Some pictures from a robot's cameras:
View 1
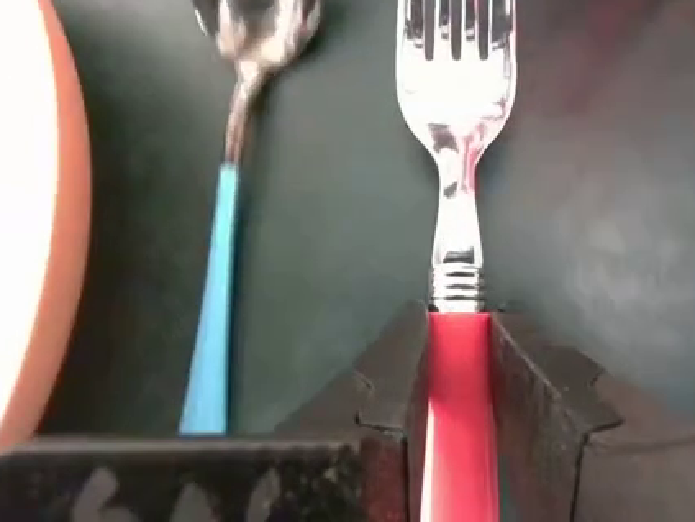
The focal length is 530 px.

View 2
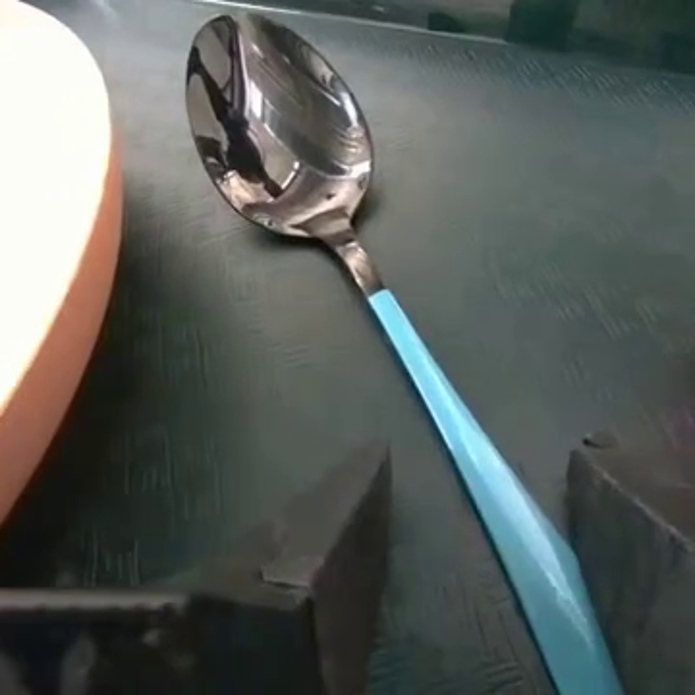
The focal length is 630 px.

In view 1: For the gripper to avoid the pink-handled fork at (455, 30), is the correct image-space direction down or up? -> down
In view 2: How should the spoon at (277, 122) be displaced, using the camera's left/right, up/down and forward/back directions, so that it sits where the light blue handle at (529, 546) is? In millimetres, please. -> right: 55, down: 91 and back: 54
